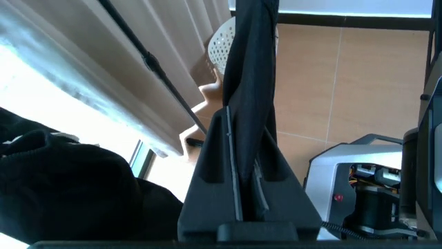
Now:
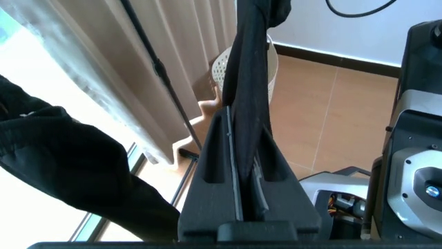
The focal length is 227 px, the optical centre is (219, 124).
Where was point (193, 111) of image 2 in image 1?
[194, 97]
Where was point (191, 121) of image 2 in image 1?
[194, 108]
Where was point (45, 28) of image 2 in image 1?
[14, 36]
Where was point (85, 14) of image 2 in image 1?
[58, 12]
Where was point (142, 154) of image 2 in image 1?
[150, 150]
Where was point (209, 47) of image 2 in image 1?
[202, 27]
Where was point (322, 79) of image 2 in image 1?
[327, 43]
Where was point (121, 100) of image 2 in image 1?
[117, 101]
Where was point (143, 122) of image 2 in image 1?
[145, 119]
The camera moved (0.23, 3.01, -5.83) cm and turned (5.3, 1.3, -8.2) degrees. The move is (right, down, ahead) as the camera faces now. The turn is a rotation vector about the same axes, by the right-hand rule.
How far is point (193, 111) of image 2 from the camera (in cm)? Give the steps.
Same point in image 1: (194, 97)
Lens distortion: small
With the camera's turn undone = (194, 97) rotated by (-5.3, -1.3, 8.2) degrees = (192, 114)
Parallax in y = 114 - 111 = 3 px, too small to triangulate
Depth by eye ≈ 144.6 cm
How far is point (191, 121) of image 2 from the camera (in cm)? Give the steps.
Same point in image 1: (194, 108)
Lens distortion: small
With the camera's turn undone = (194, 108) rotated by (-5.3, -1.3, 8.2) degrees = (190, 125)
Parallax in y = 125 - 121 = 4 px, too small to triangulate
Depth by eye ≈ 152.1 cm
